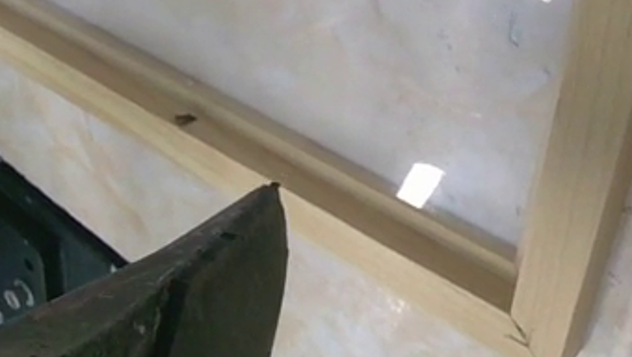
Q: Who is nearer to the camera, the spot at (41, 194) or the spot at (223, 88)?
A: spot at (223, 88)
Q: For my depth test, please say which of the spot at (54, 56) and the spot at (592, 110) is the farther object.
A: spot at (54, 56)
Q: distance camera the spot at (404, 333)
Answer in cm. No need to be exact. Leave out the unit.
A: 25
